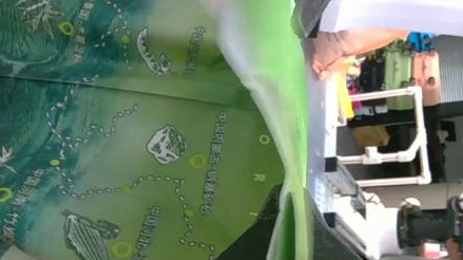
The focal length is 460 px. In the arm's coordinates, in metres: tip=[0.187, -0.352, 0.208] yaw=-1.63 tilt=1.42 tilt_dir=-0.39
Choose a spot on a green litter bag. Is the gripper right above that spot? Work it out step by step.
Green litter bag: pixel (70, 159)
Spot straight below the gripper: (237, 197)
Error right in the image ≈ -0.026 m
Error up in the image ≈ 0.011 m
Image right, in the arm's axes = (cos(yaw), sin(yaw)) = (cos(-1.63), sin(-1.63)) = (-0.059, -0.998)
Image up, in the arm's axes = (-sin(yaw), cos(yaw)) = (0.998, -0.059)
Move = error right · image right + error up · image up = -0.026 · (-0.059, -0.998) + 0.011 · (0.998, -0.059) = (0.013, 0.025) m
New position = tip + move = (0.187, -0.352) + (0.013, 0.025) = (0.200, -0.327) m
Length of the move = √(0.013² + 0.025²) = 0.028 m
Lined up (within 0.02 m)? 0.028 ≥ 0.02, so no
